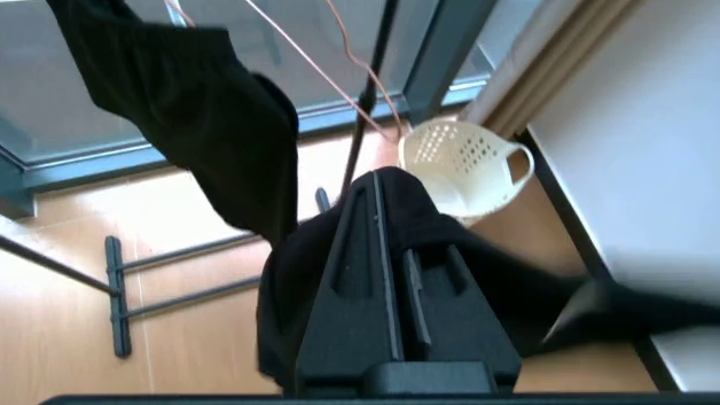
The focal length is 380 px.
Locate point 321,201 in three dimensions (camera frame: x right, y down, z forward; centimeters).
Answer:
(-14.1, -0.6, 135.6)

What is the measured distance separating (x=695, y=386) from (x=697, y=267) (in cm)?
45.3

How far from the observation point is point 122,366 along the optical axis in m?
1.08

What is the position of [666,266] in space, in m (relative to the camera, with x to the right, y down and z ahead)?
(0.968, 0.203, 1.173)

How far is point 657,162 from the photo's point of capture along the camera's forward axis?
108.1 centimetres

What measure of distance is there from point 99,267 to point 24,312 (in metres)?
0.22

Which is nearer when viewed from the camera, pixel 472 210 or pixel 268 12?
pixel 268 12

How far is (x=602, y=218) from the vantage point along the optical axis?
132.8 cm

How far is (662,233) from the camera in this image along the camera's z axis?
1150mm

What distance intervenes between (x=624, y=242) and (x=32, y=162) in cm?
201.4

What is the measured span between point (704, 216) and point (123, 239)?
1.75 meters

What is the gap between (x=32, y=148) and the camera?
1.17 meters

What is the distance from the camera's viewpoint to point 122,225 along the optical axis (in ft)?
4.06

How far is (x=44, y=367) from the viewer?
1.05 m

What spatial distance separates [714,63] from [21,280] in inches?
77.57

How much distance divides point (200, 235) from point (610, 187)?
1.40 m

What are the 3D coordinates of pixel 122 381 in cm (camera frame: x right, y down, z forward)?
(-68.9, 51.8, 106.2)

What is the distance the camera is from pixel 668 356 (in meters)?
1.28

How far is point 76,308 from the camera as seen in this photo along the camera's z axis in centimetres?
111.8
